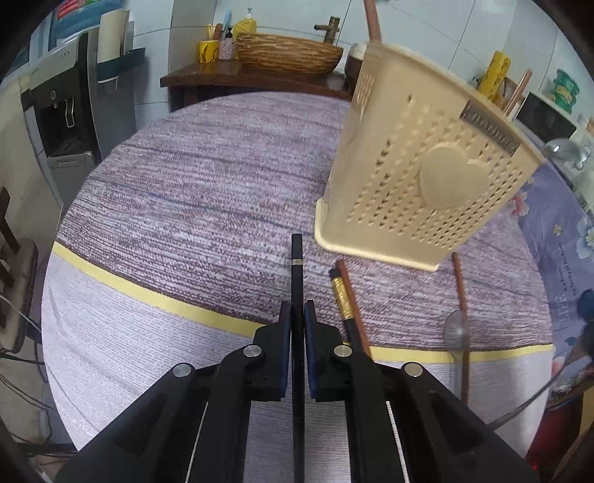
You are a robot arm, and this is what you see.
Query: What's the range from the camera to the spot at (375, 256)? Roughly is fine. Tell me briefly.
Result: The camera is separated from the spot at (375, 256) by 0.19 m.
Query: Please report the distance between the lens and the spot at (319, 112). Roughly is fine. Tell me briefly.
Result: The distance from the camera to the spot at (319, 112) is 0.38 m.
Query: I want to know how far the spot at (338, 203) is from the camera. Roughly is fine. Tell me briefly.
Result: The estimated depth of the spot at (338, 203) from the camera is 0.15 m.
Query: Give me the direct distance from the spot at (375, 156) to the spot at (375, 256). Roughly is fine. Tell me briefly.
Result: Going straight from the spot at (375, 156) to the spot at (375, 256) covers 0.10 m.
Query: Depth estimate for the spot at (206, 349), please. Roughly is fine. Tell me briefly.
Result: Seen from the camera, the spot at (206, 349) lies at a depth of 0.12 m.
